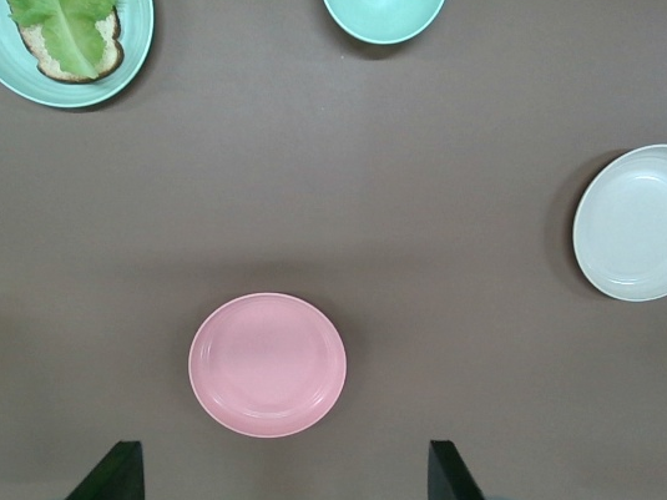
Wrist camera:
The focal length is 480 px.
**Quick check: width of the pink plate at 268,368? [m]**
0.197 metres

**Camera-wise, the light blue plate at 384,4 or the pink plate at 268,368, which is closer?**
The light blue plate

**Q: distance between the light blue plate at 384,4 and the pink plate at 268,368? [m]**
0.456 metres

